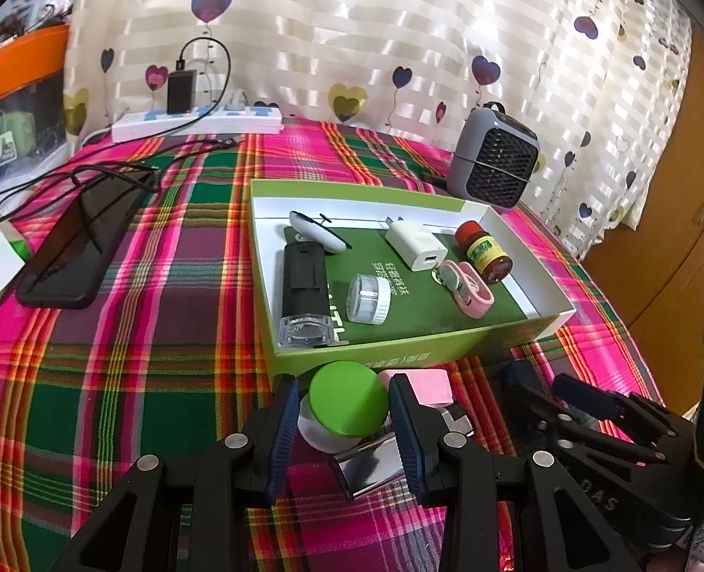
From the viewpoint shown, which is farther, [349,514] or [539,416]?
[539,416]

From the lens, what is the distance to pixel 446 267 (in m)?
0.221

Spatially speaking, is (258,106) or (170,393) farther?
(258,106)

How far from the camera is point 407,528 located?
10.0 centimetres

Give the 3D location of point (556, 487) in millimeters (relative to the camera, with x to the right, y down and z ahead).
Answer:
(52, 49, 49)

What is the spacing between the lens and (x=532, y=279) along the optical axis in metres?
0.246

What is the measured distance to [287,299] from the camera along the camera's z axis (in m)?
0.149

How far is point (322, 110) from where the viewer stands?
0.470 m

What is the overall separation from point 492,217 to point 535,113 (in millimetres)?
491

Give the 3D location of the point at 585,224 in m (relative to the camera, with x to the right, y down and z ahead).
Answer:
(0.736, -0.205, 0.726)

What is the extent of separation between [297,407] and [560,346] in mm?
236

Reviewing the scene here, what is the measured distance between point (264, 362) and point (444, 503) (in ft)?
0.352

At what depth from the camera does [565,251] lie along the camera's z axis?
0.390 meters

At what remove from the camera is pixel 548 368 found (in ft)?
0.640

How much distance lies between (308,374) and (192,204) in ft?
0.597

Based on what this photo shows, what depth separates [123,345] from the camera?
0.402ft

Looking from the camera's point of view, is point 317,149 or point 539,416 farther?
point 317,149
